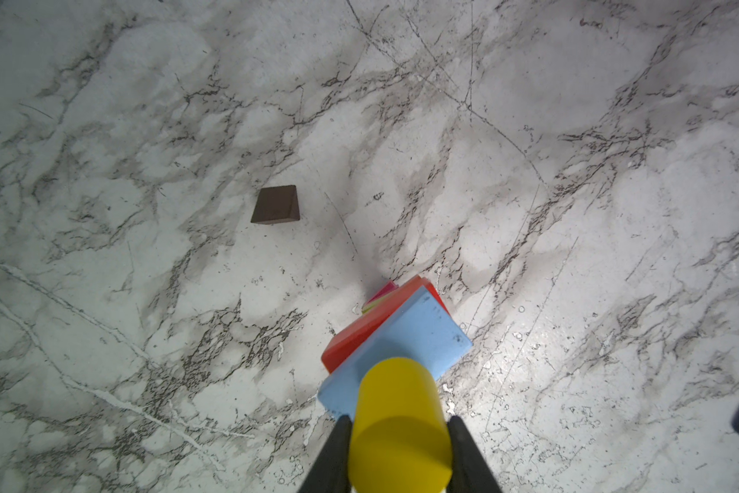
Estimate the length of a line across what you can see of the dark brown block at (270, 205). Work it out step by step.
Real span ≈ 3.3 cm
Edges: (254, 207), (298, 202)
Apparent span = sqrt((298 - 254)^2 + (207 - 202)^2) = 44 px
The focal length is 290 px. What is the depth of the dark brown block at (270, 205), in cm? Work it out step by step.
Depth = focal length * real span / apparent span = 290 * 3.3 / 44 = 21.8 cm
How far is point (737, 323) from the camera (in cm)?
26.1
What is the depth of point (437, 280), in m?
0.250
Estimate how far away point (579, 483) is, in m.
0.270
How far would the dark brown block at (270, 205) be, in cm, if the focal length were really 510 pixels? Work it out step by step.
Depth = focal length * real span / apparent span = 510 * 3.3 / 44 = 38.2 cm
